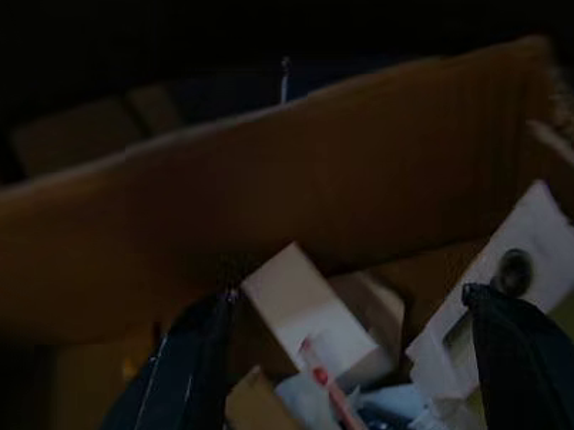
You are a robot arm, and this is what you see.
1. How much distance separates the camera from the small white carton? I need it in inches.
14.1 inches
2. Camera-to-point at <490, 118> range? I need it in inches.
13.1 inches
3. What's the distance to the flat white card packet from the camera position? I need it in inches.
10.8 inches
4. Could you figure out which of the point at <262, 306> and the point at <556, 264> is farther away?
The point at <262, 306>
